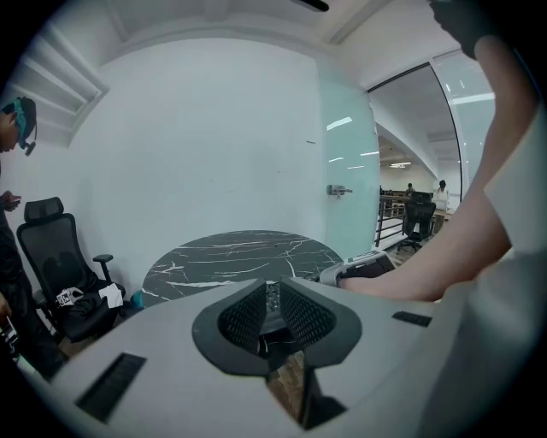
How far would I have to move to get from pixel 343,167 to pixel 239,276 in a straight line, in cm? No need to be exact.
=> The segment joining pixel 343,167 and pixel 239,276 has a length of 115 cm.
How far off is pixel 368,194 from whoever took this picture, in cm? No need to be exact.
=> From the lens, pixel 368,194 is about 112 cm away.
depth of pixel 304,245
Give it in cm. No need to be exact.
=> From the viewpoint of this photo, pixel 304,245 is 65 cm away.
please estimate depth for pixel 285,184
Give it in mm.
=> Measured from the camera, pixel 285,184 is 931 mm away.
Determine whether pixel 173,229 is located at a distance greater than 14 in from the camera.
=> yes
